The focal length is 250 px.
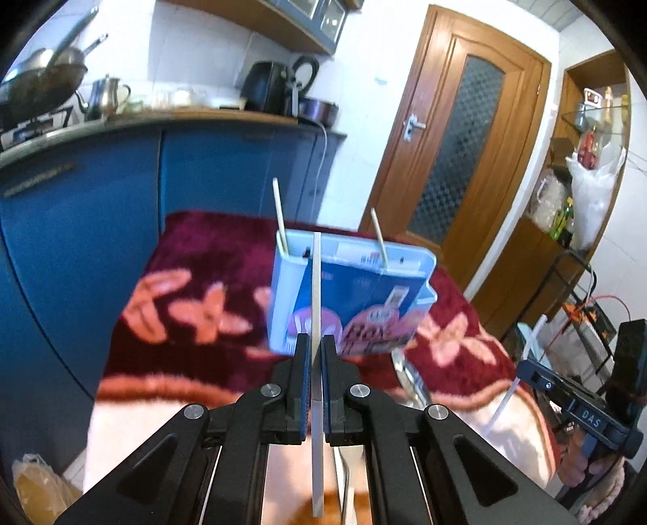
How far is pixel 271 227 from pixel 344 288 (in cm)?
31.1

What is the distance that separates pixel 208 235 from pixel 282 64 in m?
0.98

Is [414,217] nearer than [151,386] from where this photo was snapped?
No

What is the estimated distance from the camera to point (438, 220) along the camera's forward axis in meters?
1.41

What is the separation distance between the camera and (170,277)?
29.3 centimetres

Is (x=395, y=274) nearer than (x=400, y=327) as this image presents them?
Yes

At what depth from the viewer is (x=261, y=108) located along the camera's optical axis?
903mm

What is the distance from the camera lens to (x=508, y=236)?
1176 mm

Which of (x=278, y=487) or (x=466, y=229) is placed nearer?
(x=278, y=487)

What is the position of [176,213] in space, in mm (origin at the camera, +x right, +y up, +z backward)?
(-291, 130, -445)

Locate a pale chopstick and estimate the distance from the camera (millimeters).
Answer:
(316,291), 134 millimeters

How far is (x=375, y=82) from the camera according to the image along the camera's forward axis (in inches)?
44.87

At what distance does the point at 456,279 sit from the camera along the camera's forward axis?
4.984ft

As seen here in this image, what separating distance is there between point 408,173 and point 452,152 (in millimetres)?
315

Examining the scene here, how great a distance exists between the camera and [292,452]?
171mm

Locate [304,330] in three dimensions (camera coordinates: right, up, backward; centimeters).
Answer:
(-1.3, -5.2, -23.7)

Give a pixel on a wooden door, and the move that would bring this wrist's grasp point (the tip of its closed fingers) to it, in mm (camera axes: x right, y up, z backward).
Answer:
(457,161), offset (821, 714, -1062)

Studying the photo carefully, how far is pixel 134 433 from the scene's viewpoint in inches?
5.29

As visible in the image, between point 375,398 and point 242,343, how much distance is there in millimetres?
223
